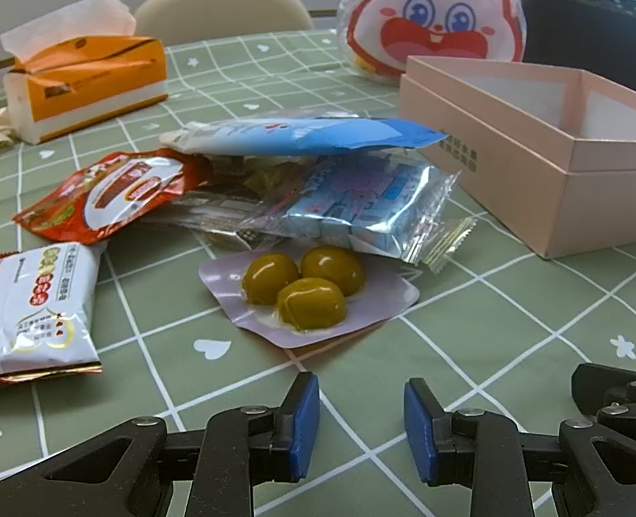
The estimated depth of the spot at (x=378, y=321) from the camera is 8.0 in.
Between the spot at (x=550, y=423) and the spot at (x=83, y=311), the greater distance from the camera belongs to the spot at (x=83, y=311).
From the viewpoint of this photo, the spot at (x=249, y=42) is 24.7 in away.
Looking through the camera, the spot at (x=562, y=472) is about 3.3 in away.
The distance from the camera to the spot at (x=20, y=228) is 10.7 in.
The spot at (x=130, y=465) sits 3.0 in from the camera.
